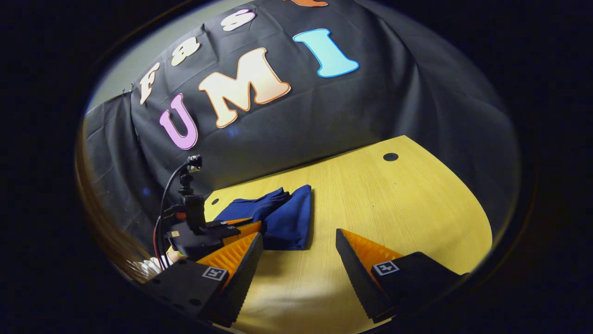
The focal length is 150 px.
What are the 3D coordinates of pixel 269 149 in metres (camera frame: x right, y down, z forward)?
(-0.114, -0.105, 0.625)

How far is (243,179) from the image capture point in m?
0.726

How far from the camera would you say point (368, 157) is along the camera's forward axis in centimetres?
52.5

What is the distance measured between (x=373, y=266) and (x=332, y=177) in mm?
460

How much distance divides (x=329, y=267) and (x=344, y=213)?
165mm

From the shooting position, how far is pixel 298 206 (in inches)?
15.92

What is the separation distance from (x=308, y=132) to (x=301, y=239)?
437 millimetres

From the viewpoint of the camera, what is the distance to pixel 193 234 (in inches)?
7.20

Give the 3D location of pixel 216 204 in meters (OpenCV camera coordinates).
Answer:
(-0.408, 0.193, 0.669)

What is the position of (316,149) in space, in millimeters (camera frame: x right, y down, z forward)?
(84, -105, 610)

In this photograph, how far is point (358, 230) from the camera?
0.288 metres

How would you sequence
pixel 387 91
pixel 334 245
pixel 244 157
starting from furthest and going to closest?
1. pixel 244 157
2. pixel 387 91
3. pixel 334 245

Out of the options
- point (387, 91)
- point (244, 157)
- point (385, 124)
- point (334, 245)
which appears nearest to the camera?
point (334, 245)

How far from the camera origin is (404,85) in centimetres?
40.5

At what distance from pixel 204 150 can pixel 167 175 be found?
1.557ft

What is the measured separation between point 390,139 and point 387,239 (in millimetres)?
514

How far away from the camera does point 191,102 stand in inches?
20.27

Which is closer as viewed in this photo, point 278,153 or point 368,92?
point 368,92

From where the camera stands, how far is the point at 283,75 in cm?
45.7

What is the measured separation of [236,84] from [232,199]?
58.0cm

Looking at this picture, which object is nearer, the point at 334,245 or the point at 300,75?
the point at 334,245

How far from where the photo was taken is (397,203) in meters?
0.297

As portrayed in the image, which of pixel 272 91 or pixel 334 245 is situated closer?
pixel 334 245
